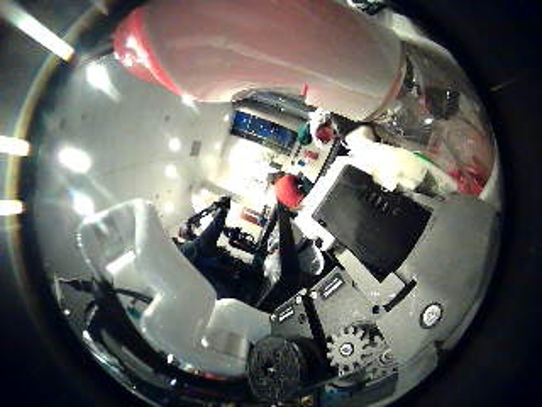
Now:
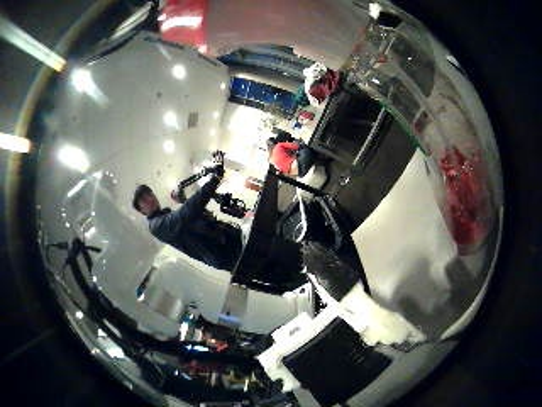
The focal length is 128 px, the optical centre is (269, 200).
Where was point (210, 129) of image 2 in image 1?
[211, 159]
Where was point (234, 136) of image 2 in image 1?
[233, 167]
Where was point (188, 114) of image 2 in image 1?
[192, 142]
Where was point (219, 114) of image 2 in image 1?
[220, 145]
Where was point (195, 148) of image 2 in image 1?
[195, 176]
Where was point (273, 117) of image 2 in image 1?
[272, 152]
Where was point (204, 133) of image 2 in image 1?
[204, 161]
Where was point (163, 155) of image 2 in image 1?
[164, 179]
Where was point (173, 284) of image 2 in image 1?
[236, 324]
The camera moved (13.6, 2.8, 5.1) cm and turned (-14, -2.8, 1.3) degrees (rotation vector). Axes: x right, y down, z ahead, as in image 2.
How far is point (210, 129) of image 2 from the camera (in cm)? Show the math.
Match in image 1: (211, 159)
Lens distortion: too large to triangulate
Depth ≈ 518.8 cm
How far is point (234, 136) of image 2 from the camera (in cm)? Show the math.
Match in image 1: (233, 167)
Lens distortion: too large to triangulate
Depth ≈ 602.6 cm
